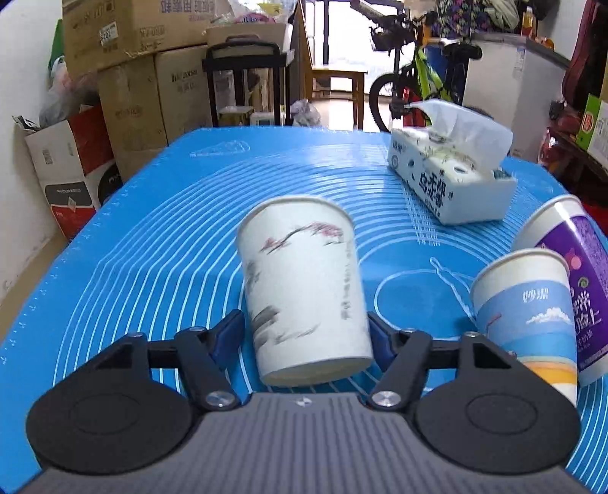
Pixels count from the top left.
(1) Is the surface at <267, 330> nearer to the camera than the surface at <320, 7>, or the other way round?
Solution: The surface at <267, 330>, by the look of it.
(2) What's the z-distance of the surface at <197, 64> from the camera?
Solution: I'd say 590 millimeters.
(3) Please determine how far apart the surface at <356, 212> and the surface at <320, 7> are.
Solution: Roughly 2809 millimeters in a straight line.
(4) Not the pixel distance, the real one: how far is the surface at <267, 330> from the surface at <197, 64>?
Solution: Straight line: 749 millimeters.
(5) Along the viewing direction, how far away is the surface at <407, 21>?
Solution: Depth: 882 millimeters.
(6) Check which of the surface at <270, 117> and the surface at <356, 212> is farther from the camera.
Solution: The farther one is the surface at <270, 117>.
(7) How much distance separates the camera from the surface at <475, 261>?
Solution: About 202 millimeters.
(8) How far apart are the surface at <475, 261> and the surface at <270, 117> in real space, point to point?
Solution: 602 millimeters or so.
